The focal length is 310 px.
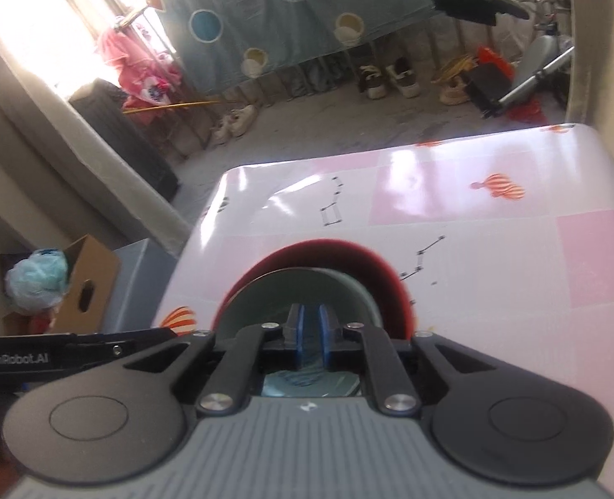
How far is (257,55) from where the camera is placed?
1.480 meters

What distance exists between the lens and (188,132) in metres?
1.927

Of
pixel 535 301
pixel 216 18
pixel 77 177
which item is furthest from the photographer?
pixel 216 18

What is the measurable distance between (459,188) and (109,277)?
76.1 centimetres

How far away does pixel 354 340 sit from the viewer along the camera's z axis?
0.324ft

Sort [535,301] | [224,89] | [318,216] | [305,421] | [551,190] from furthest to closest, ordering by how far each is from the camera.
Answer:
[224,89] → [318,216] → [551,190] → [535,301] → [305,421]

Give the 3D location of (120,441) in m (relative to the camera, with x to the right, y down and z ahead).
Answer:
(-0.033, 0.034, 0.041)

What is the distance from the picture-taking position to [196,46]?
1.482 m

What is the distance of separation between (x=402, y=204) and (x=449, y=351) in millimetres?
293

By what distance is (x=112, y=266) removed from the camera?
687 mm

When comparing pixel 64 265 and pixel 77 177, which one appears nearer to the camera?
pixel 64 265

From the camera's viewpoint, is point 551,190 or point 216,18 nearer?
point 551,190

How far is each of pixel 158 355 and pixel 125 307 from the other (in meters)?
0.666

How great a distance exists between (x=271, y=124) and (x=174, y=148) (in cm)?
72.3

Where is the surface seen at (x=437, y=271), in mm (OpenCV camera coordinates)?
(127, 22, 289)

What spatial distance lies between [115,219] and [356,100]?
48.04 inches

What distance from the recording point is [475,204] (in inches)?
12.09

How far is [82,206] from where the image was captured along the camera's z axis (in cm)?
101.5

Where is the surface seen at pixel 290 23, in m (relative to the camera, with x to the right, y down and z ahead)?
(-0.083, -1.120, 1.270)

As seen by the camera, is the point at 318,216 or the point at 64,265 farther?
the point at 64,265

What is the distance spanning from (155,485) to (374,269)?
186 millimetres

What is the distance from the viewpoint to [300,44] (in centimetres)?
137.0

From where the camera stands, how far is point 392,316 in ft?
0.632
